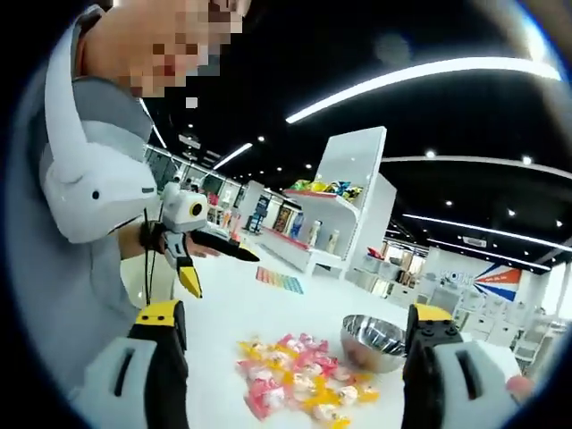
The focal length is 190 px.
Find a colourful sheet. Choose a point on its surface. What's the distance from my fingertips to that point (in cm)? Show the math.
Where the fingertips would meet: pixel (309, 292), depth ≈ 12.8 cm
Colourful sheet: pixel (279, 280), depth ≈ 81.3 cm
Forward = object depth − fingertip depth = 81.3 − 12.8 = 68.5 cm
Right of the fingertips ≈ -7.9 cm
Down from the fingertips ≈ 23.6 cm
Distance = √(forward² + right² + down²) = √(68.5² + (-7.9)² + 23.6²) = 72.9 cm
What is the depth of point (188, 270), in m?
0.215
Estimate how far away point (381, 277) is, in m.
2.475
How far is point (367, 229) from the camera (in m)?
3.229
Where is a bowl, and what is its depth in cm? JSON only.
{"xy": [375, 343], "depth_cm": 35.1}
